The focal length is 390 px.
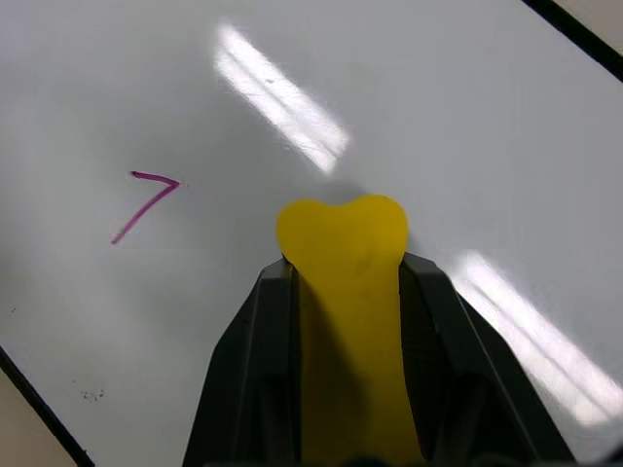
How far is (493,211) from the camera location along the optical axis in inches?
4.55

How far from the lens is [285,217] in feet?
0.304

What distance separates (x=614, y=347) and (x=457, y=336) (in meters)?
0.079

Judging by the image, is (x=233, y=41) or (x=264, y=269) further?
(x=233, y=41)

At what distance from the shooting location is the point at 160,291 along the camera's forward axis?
13.1cm

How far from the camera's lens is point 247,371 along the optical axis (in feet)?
0.206

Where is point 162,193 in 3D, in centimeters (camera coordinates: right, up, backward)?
(-5.0, 1.4, -13.2)

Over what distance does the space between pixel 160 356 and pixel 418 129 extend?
0.113 meters

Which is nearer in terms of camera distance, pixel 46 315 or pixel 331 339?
pixel 331 339

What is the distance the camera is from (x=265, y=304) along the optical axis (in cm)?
7.4

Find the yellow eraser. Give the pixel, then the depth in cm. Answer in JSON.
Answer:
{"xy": [343, 263], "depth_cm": 9.0}

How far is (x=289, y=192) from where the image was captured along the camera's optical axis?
0.127 metres

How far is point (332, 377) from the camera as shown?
88 mm

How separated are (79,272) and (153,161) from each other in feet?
0.156

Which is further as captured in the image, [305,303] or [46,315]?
[46,315]

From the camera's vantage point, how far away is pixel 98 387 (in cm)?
13.0

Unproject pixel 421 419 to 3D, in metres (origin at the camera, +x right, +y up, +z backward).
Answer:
(0.022, -0.036, -0.073)

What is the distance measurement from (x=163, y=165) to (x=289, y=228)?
2.53 inches
